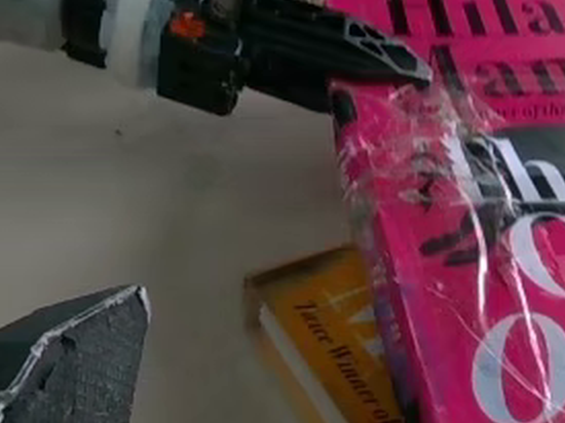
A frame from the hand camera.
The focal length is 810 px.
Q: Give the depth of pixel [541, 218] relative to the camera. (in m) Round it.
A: 0.24 m
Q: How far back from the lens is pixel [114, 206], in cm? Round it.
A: 32 cm
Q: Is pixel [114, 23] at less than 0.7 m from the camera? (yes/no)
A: yes
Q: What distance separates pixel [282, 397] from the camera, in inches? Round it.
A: 11 in
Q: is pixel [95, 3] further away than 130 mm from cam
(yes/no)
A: yes
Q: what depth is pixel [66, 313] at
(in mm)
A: 86 mm
